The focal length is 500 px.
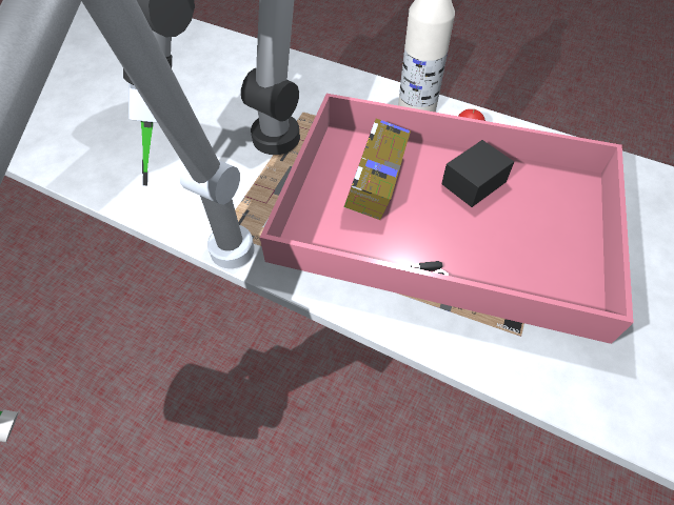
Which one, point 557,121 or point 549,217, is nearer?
point 549,217

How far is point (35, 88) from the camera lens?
386 mm

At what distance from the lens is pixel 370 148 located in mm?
956

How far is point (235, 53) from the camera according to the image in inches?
50.39

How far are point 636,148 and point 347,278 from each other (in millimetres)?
1820

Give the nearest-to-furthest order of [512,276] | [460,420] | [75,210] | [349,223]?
1. [512,276]
2. [349,223]
3. [460,420]
4. [75,210]

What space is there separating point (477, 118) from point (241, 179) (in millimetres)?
510

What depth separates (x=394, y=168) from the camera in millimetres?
942

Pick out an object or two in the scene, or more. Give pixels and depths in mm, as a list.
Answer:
- box (477, 173): 947 mm

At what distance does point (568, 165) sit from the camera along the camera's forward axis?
3.391 ft

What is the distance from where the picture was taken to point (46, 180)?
102.7cm

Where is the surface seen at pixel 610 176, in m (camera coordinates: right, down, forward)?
(0.531, -0.148, 0.969)

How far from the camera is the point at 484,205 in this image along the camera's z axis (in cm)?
97.8

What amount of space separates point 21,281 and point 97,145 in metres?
0.940

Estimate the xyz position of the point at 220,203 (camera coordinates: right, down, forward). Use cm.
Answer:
(-17.6, -7.4, 75.3)

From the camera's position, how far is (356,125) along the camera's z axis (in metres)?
1.104

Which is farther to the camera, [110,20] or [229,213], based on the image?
[229,213]

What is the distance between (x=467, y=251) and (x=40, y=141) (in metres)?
0.939
